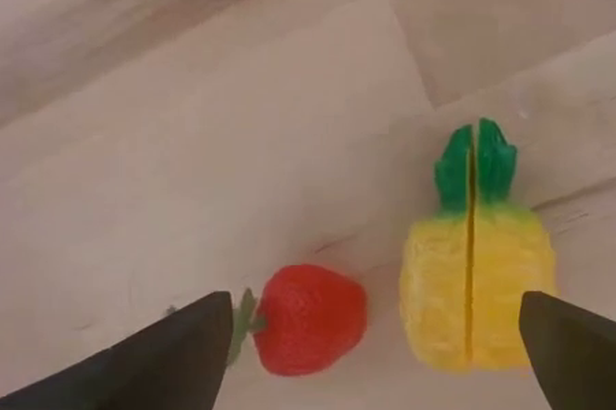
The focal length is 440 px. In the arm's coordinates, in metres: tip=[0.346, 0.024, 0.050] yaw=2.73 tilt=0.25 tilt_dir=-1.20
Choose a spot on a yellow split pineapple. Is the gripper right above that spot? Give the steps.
Yellow split pineapple: at (475, 290)
Where the gripper would land: (397, 246)
Gap right in the picture ≈ 0.025 m
Gap up in the picture ≈ -0.002 m
Picture right, in the arm's axes = (cos(yaw), sin(yaw)) = (cos(2.73), sin(2.73)) = (-0.916, 0.400)
Picture up, in the arm's axes = (-sin(yaw), cos(yaw)) = (-0.400, -0.916)
Move = gap right * picture right + gap up * picture up = 0.025 * (-0.916, 0.400) + (-0.002) * (-0.400, -0.916) = (-0.022, 0.012) m
Target = tip + move = (0.346, 0.024) + (-0.022, 0.012) = (0.324, 0.036) m
Length of the move = sqrt((-0.022)^2 + 0.012^2) = 0.025 m
Lined up (within 0.02 m)? 0.025 >= 0.02, so no
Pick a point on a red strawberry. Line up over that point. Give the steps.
Red strawberry: at (308, 319)
Where the gripper would land: (397, 246)
Gap right in the picture ≈ -0.027 m
Gap up in the picture ≈ -0.018 m
Picture right, in the arm's axes = (cos(yaw), sin(yaw)) = (cos(2.73), sin(2.73)) = (-0.916, 0.400)
Picture up, in the arm's axes = (-sin(yaw), cos(yaw)) = (-0.400, -0.916)
Move = gap right * picture right + gap up * picture up = -0.027 * (-0.916, 0.400) + (-0.018) * (-0.400, -0.916) = (0.032, 0.006) m
Target = tip + move = (0.346, 0.024) + (0.032, 0.006) = (0.378, 0.030) m
Length of the move = sqrt(0.032^2 + 0.006^2) = 0.033 m
Already lined up (within 0.02 m)? 0.033 >= 0.02, so no
